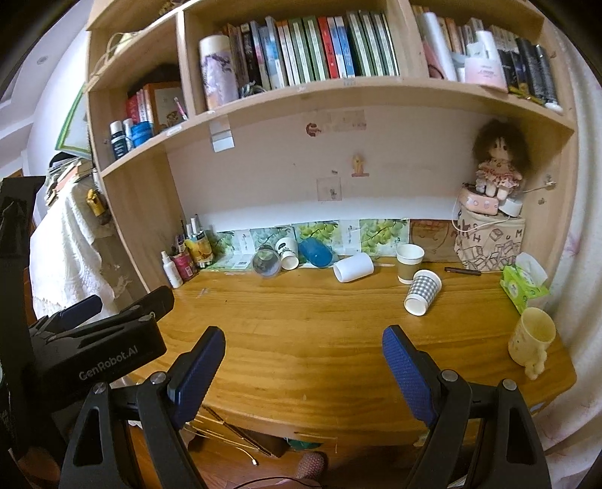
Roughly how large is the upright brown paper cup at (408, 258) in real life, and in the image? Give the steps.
Real size ≈ 10.2 cm
Edges: (402, 283), (412, 243)
Apparent size = √((412 − 402)² + (283 − 243)²) = 41 px
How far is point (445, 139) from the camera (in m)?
0.482
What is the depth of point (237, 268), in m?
0.753
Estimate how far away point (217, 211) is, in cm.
76.1
